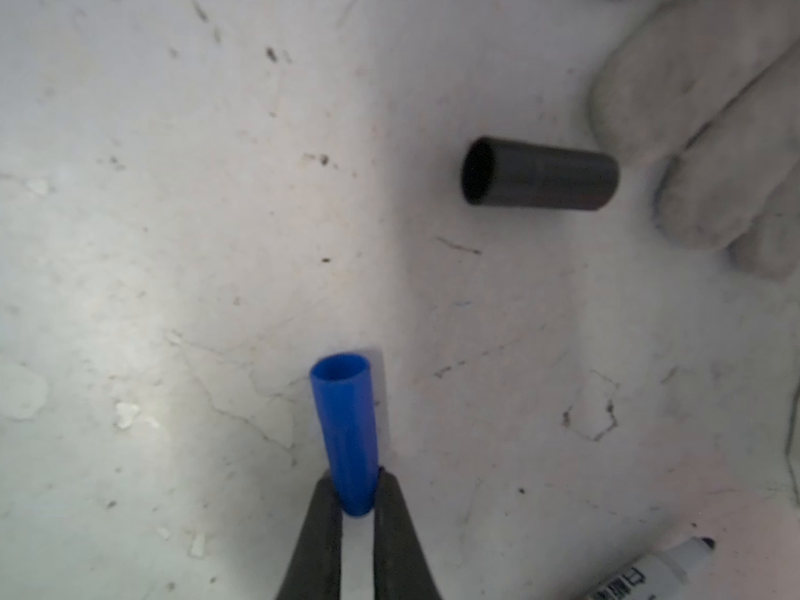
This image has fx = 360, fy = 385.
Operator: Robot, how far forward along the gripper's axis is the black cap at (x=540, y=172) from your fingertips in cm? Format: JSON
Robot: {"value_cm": 1.6}
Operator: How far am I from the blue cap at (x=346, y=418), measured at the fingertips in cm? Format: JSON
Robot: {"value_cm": 2.9}
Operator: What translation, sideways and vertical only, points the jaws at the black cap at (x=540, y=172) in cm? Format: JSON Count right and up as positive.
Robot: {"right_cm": 4.1, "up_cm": 7.5}
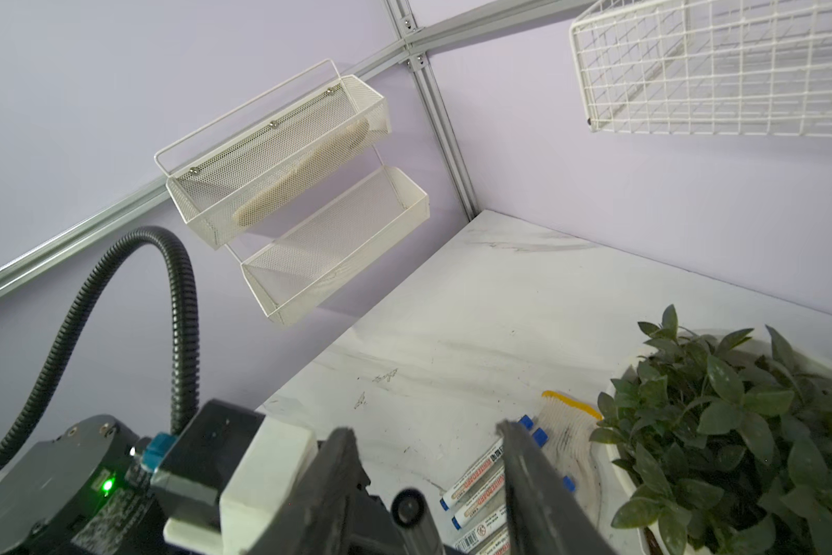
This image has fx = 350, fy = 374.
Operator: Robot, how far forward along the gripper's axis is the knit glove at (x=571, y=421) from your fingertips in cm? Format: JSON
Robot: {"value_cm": 21.4}
